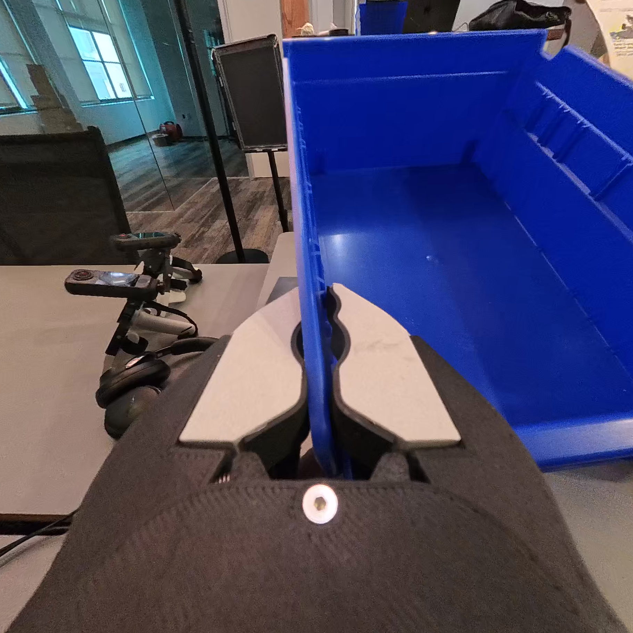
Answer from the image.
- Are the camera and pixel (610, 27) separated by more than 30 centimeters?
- Yes
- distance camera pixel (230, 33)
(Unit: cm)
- ~295.7 centimeters
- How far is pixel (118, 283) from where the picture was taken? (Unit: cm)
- ~44.7 centimeters
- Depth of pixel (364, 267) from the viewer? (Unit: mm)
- ~224 millimeters
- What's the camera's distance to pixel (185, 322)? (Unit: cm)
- ~54.0 centimeters
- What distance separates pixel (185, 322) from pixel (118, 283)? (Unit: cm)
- ~12.8 centimeters
